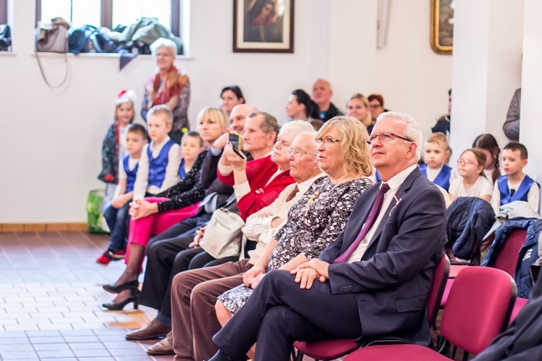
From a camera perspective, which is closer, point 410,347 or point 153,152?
point 410,347

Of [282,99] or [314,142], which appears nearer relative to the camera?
[314,142]

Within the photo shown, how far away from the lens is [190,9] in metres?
9.79

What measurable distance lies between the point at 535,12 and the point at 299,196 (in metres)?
2.34

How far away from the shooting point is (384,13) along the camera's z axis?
10.1 metres

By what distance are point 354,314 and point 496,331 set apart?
0.57 metres

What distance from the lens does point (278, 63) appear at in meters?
9.95

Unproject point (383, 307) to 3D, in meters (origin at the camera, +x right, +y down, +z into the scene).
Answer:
(0.41, 0.46, 3.34)

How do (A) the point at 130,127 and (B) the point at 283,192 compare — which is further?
(A) the point at 130,127

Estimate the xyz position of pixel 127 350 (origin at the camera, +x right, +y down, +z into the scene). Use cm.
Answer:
(-77, 91, 491)

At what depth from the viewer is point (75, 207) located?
9.73 metres

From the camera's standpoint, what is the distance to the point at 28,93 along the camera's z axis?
9515mm

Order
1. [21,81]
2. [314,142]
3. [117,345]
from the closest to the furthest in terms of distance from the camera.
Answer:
[314,142] → [117,345] → [21,81]

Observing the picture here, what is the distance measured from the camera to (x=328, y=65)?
982 cm

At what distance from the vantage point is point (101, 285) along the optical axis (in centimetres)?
672

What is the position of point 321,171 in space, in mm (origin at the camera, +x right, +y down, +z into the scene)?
(238, -41, 4302)

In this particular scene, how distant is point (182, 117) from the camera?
9.29 meters

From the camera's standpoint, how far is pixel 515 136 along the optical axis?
623 centimetres

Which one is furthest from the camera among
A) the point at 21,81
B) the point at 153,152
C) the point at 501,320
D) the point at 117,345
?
the point at 21,81

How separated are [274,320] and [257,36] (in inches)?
269

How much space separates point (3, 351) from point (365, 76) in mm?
5860

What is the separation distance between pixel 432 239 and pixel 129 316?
2895 millimetres

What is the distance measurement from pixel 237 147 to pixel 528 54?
2095 mm
